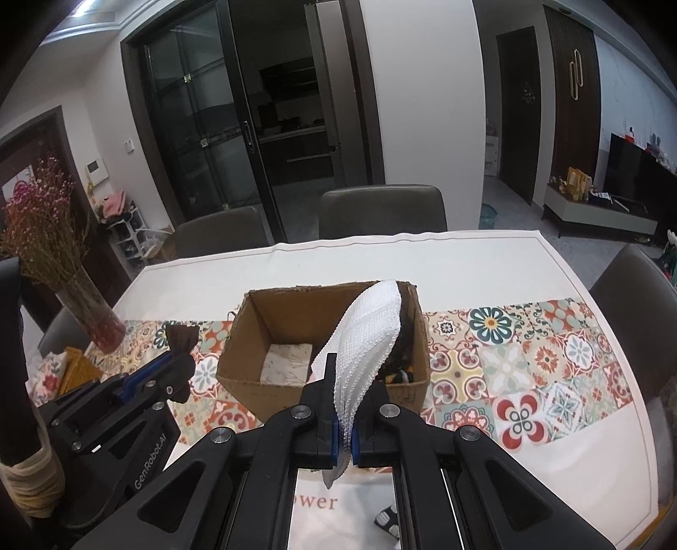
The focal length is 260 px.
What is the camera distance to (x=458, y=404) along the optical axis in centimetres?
34.3

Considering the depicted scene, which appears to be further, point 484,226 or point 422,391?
point 484,226

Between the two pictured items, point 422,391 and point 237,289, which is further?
point 237,289

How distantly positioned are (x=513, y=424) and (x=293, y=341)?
38.6 centimetres

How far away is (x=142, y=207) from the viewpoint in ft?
5.11

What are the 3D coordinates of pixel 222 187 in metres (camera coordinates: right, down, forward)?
(-0.845, -0.737, 1.600)

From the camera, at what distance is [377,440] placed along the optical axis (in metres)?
0.07

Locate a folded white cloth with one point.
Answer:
(372, 325)

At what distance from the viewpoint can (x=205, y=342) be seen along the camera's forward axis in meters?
0.52

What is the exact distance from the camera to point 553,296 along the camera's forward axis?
45.4 centimetres

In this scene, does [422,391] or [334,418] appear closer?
[334,418]

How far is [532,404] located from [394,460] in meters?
0.39

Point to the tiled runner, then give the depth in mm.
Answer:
(550, 363), 347 mm

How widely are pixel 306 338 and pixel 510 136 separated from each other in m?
3.56

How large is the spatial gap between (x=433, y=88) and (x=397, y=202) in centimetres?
87.9

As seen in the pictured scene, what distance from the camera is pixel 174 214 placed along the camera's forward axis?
1650mm

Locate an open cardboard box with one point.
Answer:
(240,380)

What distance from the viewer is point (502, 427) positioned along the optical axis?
297 millimetres

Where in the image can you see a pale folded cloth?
(287,363)

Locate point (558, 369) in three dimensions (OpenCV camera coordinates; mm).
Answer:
(388, 140, 332)

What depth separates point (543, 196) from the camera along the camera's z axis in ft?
6.50
